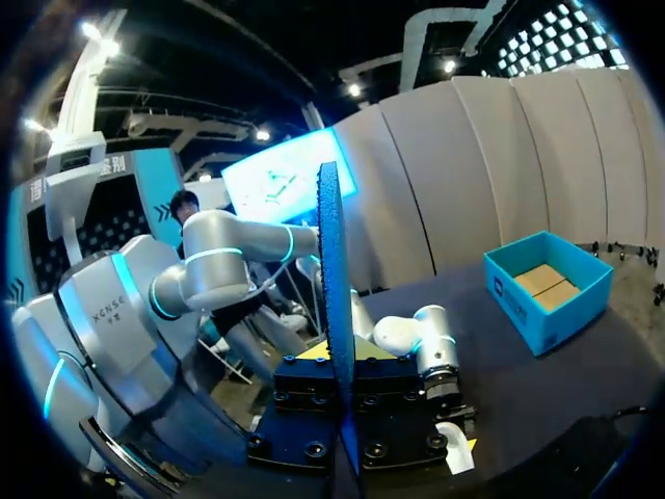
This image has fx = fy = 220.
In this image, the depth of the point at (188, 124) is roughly 110 inches.
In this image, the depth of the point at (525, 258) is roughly 24 inches.
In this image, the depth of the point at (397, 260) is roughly 82 inches.
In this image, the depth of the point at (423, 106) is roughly 55 inches.
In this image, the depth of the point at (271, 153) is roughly 63 inches.
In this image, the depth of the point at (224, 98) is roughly 112 inches.
